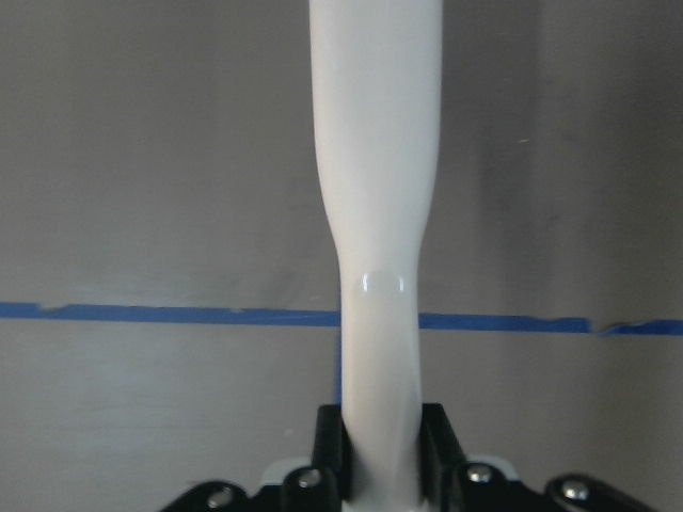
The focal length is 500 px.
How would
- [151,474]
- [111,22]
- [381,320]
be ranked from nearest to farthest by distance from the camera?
[381,320]
[111,22]
[151,474]

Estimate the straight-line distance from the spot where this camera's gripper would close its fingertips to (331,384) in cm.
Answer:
15.1

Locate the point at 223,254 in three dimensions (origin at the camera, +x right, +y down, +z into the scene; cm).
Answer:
(-7.2, -0.2, 29.8)

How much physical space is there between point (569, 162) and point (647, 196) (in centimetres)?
5.3

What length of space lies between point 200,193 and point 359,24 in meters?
0.17

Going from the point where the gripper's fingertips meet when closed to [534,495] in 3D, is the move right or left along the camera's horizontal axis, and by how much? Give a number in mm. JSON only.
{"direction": "right", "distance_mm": 31}

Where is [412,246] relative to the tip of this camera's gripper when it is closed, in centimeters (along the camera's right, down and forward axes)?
(1.0, -6.1, 0.1)

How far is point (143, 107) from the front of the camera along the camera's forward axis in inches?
11.28

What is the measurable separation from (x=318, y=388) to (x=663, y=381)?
21.8 centimetres

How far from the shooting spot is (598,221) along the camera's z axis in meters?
0.30

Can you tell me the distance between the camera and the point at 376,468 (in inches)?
5.83

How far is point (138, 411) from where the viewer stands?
30.9 centimetres

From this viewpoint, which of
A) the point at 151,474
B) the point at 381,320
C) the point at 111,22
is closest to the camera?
the point at 381,320

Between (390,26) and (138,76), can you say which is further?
(138,76)

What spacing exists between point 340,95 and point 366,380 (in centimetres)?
9.0

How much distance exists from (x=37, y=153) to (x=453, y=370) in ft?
0.92

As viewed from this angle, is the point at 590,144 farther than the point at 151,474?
No

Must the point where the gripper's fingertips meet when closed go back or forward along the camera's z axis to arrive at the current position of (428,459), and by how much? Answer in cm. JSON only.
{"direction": "back", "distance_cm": 1.8}

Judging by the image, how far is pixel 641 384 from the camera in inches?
12.27

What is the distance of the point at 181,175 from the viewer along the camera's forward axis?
0.29 metres

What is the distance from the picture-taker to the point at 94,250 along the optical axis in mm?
297

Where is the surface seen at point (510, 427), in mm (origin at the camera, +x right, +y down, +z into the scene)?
(106, 107, 314)

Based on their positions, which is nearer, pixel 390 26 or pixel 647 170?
pixel 390 26

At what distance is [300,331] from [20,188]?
186 millimetres

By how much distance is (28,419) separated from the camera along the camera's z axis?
30.9 cm

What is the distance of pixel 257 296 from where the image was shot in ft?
0.99

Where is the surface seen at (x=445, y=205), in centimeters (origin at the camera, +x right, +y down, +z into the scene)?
(6.1, -3.1, 29.6)
